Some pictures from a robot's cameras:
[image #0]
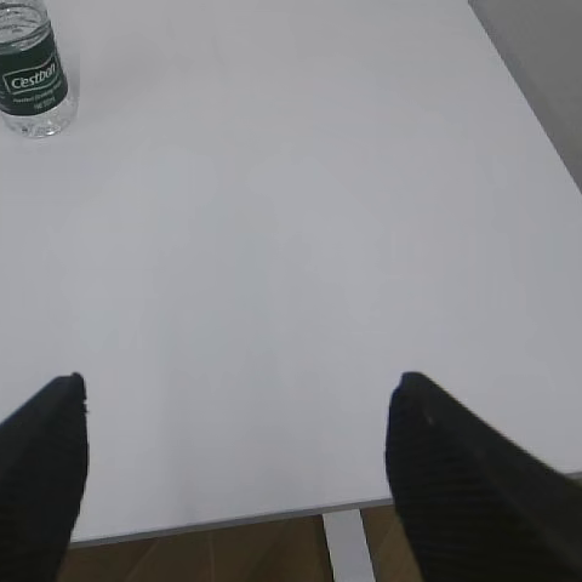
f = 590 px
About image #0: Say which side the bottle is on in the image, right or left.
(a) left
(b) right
a
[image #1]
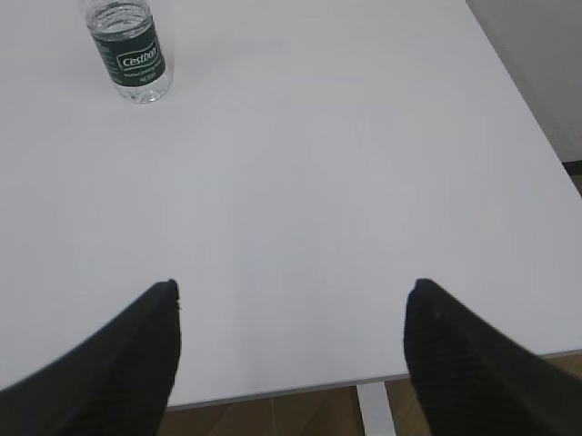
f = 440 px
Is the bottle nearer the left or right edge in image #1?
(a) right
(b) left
b
